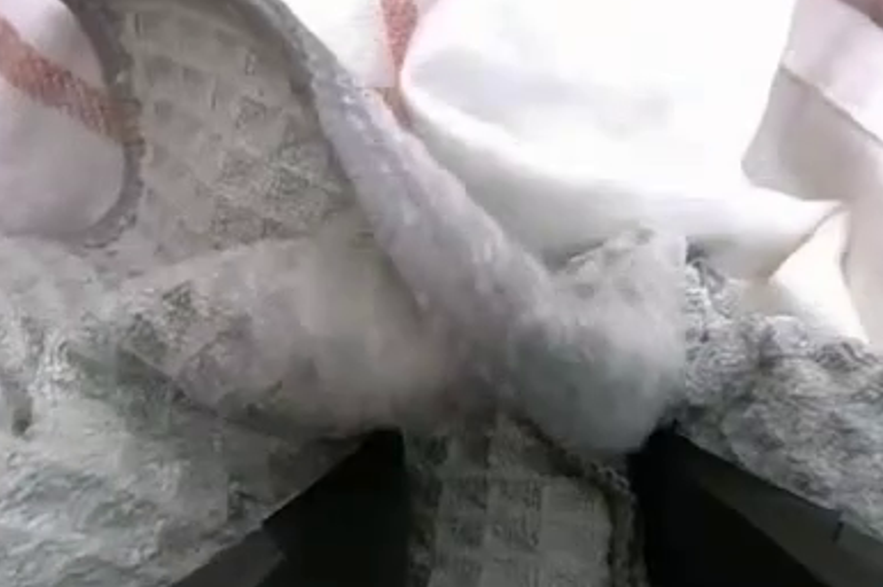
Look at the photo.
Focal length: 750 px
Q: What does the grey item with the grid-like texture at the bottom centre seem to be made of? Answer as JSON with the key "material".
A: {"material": "fabric"}
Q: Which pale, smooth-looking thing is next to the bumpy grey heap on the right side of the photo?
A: A creased white item is next to the bumpy grey heap.
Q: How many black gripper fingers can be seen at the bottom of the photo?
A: There are two black gripper fingers.
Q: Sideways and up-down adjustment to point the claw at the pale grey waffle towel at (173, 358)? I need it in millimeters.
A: 45 mm left and 21 mm up.
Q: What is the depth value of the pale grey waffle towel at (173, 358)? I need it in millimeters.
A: 91 mm.
